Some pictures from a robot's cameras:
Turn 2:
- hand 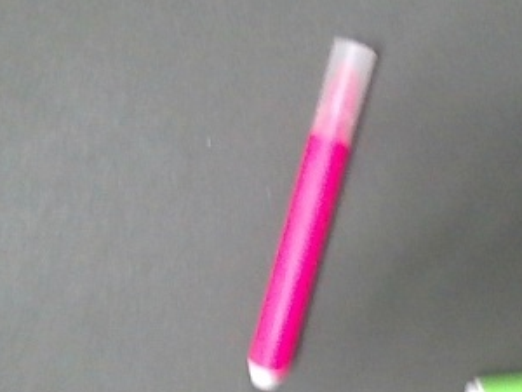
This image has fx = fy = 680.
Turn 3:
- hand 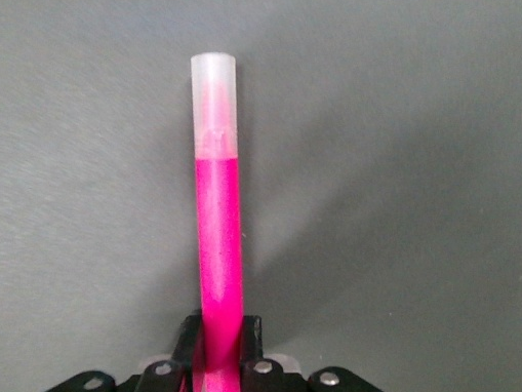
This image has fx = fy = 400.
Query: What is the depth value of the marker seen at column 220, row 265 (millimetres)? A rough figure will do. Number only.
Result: 140
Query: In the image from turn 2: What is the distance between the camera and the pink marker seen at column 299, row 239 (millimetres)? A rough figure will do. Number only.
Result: 264
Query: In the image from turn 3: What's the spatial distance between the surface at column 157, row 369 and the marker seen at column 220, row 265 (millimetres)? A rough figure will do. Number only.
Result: 40
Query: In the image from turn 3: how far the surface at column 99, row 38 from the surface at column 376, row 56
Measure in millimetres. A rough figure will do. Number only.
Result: 107
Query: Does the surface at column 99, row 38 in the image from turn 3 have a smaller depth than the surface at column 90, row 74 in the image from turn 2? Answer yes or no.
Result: yes
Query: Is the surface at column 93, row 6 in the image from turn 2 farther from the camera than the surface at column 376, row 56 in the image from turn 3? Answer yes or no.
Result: yes
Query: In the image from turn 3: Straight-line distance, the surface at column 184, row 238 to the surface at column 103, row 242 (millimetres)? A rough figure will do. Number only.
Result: 32
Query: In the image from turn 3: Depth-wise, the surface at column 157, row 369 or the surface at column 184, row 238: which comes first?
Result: surface at column 157, row 369
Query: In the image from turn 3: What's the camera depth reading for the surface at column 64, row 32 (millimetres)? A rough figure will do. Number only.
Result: 144
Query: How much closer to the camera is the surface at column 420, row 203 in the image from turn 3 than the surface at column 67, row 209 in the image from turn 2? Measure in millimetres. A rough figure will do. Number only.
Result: 106
